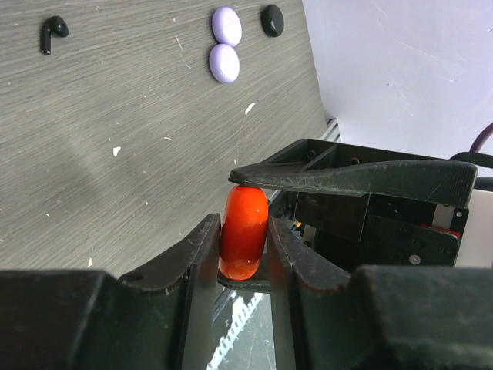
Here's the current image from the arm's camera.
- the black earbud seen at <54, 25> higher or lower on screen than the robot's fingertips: higher
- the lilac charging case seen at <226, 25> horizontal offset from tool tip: 1 inch left
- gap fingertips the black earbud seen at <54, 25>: 9 inches
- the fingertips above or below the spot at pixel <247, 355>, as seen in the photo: above
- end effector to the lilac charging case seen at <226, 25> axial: 13 inches
